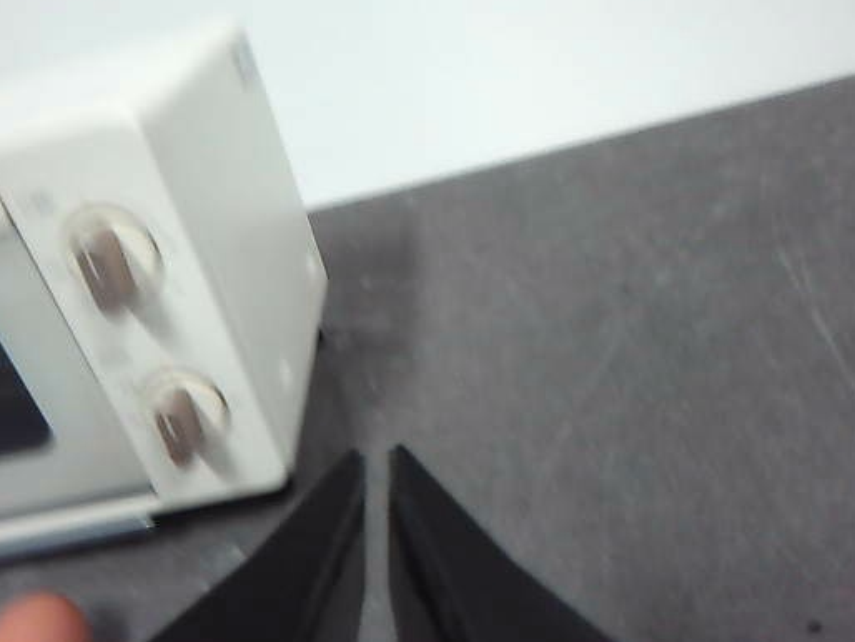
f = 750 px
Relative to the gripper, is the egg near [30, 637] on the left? yep
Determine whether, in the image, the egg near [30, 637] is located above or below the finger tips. below
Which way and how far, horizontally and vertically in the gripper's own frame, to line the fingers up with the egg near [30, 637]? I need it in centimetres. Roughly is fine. 14 cm to the left, then 16 cm down
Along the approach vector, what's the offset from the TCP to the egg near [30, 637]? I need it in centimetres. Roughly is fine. about 12 cm
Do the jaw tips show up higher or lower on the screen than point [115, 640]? higher
